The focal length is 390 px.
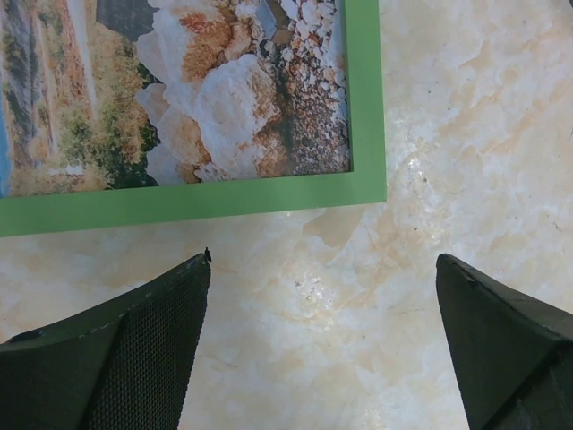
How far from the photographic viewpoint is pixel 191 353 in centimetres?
13.2

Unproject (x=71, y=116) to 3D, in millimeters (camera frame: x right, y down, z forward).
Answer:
(-120, -55, 227)

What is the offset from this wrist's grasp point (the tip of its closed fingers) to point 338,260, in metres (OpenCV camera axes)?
(0.021, 0.011, 0.106)

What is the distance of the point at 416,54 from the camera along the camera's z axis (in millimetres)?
244

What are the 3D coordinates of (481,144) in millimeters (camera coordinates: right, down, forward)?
(135, -49, 256)

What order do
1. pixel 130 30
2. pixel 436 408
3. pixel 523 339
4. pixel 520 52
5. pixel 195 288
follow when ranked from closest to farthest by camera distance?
pixel 523 339
pixel 195 288
pixel 130 30
pixel 520 52
pixel 436 408

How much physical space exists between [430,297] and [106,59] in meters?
0.253

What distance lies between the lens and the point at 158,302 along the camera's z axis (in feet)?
0.345

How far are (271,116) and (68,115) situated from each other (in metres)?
0.113

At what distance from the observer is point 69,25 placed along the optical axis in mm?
222

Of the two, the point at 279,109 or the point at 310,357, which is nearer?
the point at 279,109

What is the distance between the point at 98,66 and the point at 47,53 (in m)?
0.026

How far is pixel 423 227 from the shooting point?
259 mm

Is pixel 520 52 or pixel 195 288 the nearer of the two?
pixel 195 288

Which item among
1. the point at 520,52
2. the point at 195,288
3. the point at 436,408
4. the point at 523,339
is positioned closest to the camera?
the point at 523,339

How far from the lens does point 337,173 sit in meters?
0.237

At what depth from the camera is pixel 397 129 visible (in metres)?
0.248

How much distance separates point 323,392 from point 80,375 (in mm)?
223

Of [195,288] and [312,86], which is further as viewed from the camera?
[312,86]

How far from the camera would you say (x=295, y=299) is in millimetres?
255

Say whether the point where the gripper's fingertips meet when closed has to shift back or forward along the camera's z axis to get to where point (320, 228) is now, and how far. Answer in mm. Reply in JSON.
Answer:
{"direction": "forward", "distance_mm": 102}

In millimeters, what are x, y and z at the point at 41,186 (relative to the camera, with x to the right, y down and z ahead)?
(-137, -16, 230)

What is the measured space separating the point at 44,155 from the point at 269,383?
0.636ft

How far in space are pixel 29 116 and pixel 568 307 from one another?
0.387m

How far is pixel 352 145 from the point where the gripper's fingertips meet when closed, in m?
0.111

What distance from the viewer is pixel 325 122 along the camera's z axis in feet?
0.795

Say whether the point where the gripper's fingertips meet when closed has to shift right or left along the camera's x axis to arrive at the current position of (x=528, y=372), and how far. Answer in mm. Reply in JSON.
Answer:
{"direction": "right", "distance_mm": 37}
